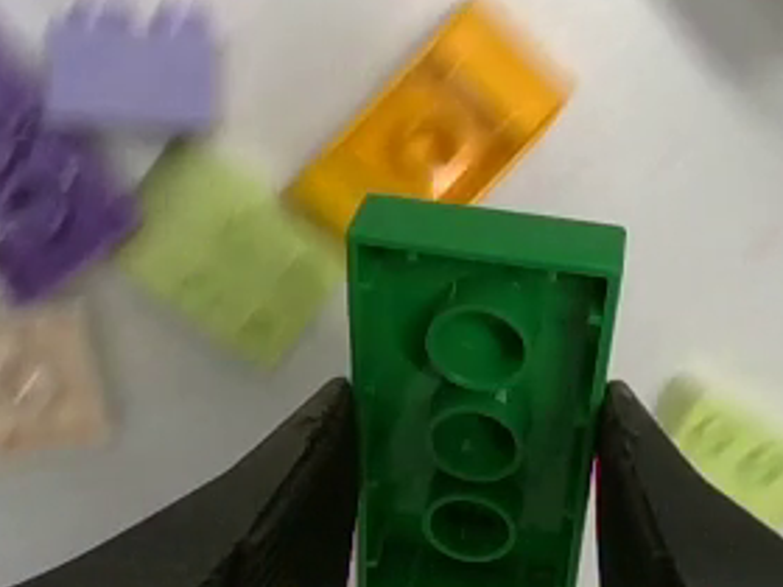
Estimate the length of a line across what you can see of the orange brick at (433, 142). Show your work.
Physical size ≈ 3.2 cm
Edges: (379, 90), (486, 192)
Apparent size = √((486 - 379)² + (192 - 90)²) = 148 px
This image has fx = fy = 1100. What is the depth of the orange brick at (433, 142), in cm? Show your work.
Depth = focal length · physical size / apparent size = 1100 · 3.2 / 148 = 23.8 cm
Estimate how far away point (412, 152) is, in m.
0.241
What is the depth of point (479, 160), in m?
0.244
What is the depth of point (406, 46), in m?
0.253
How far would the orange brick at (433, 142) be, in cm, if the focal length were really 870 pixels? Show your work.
Depth = focal length · physical size / apparent size = 870 · 3.2 / 148 = 18.8 cm
